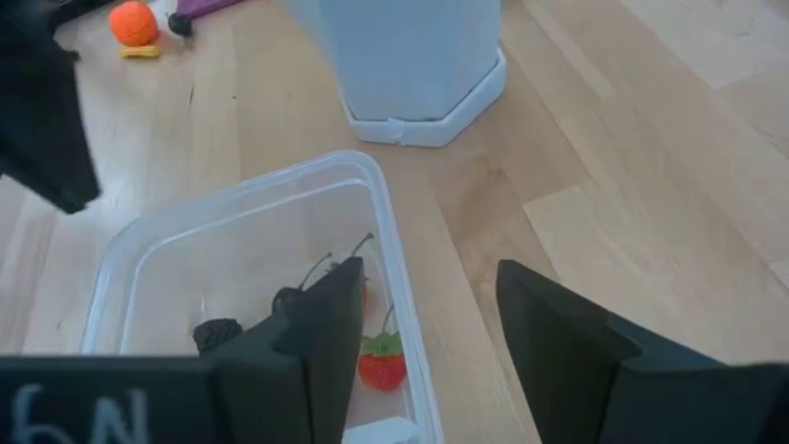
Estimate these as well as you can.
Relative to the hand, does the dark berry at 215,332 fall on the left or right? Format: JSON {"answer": "left"}
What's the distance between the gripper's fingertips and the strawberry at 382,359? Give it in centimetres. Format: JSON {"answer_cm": 11.0}
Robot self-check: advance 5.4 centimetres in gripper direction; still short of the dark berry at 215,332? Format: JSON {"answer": true}
